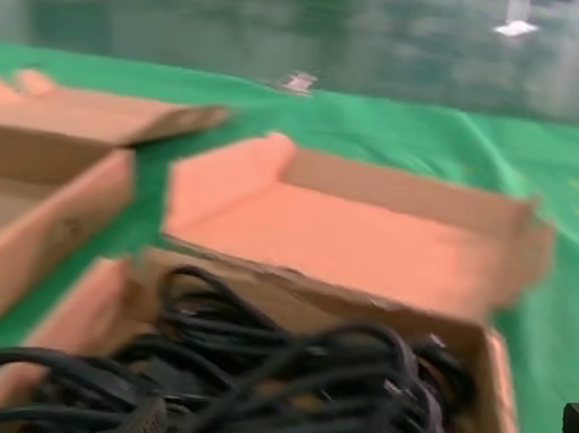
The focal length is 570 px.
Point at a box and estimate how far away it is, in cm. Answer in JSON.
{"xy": [383, 233], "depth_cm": 47.5}
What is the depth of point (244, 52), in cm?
347.2
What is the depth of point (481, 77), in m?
3.267
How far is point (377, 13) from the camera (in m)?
4.296
